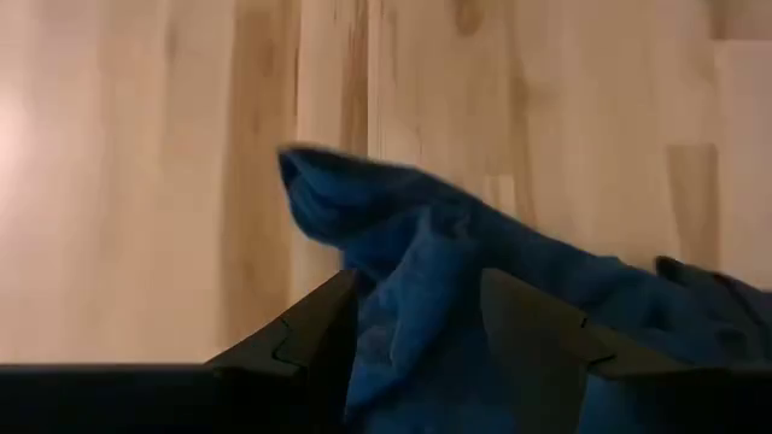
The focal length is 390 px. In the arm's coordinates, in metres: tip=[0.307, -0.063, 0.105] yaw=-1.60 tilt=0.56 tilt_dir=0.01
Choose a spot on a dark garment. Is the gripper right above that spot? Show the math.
Dark garment: pixel (416, 234)
Going straight down, the gripper lands at: (415, 295)
Offset right in the image: about 0.001 m
Offset up in the image: about 0.031 m
Image right, in the arm's axes = (cos(yaw), sin(yaw)) = (cos(-1.60), sin(-1.60)) = (-0.029, -1.000)
Image up, in the arm's axes = (-sin(yaw), cos(yaw)) = (1.000, -0.029)
Move = offset right * image right + offset up * image up = 0.001 * (-0.029, -1.000) + 0.031 * (1.000, -0.029) = (0.031, -0.002) m
Target = tip + move = (0.307, -0.063) + (0.031, -0.002) = (0.338, -0.065) m
Distance to move = sqrt(0.031^2 + (-0.002)^2) = 0.031 m
Lined up (within 0.02 m)? 0.031 >= 0.02, so no
